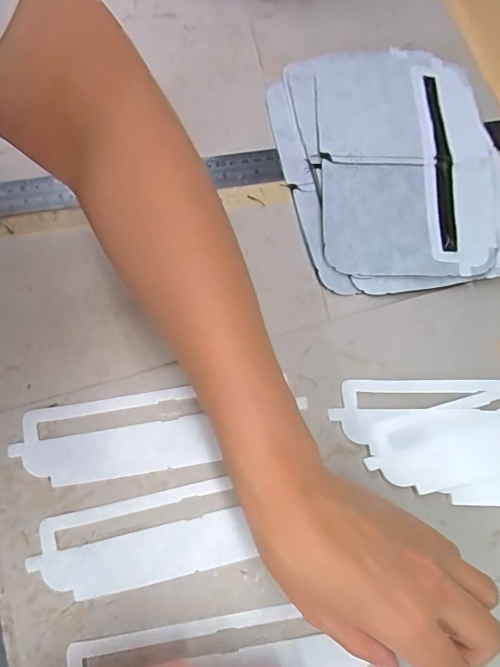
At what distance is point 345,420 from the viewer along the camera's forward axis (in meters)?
0.287

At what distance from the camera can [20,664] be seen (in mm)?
212

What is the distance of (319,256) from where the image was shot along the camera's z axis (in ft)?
1.071

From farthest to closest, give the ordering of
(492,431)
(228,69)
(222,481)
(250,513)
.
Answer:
(228,69) > (492,431) > (222,481) > (250,513)

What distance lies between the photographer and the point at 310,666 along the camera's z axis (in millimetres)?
235

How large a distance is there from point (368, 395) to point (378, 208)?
14.5cm

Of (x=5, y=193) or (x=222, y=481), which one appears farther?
(x=5, y=193)

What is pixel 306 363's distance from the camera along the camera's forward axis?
30.0 centimetres

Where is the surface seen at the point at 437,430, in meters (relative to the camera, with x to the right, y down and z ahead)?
(0.122, 0.067, 0.286)

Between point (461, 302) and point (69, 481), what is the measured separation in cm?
30.5

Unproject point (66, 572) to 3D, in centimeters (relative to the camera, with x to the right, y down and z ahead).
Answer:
(-11.3, 14.7, 23.0)

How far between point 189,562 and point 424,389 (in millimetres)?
193

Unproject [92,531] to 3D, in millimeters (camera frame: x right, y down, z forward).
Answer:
(-99, 126, 240)

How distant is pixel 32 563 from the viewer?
0.747ft

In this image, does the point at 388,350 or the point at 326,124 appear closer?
the point at 388,350

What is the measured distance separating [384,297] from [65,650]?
315 mm

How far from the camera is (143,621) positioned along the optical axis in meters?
0.230

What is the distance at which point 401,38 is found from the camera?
1.329 feet

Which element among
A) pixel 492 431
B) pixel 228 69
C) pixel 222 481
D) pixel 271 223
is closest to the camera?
pixel 222 481

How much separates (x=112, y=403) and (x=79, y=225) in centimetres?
13.9

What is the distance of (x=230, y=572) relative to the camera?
9.72 inches

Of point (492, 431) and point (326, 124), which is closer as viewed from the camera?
point (492, 431)

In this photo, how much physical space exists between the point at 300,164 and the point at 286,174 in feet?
0.044
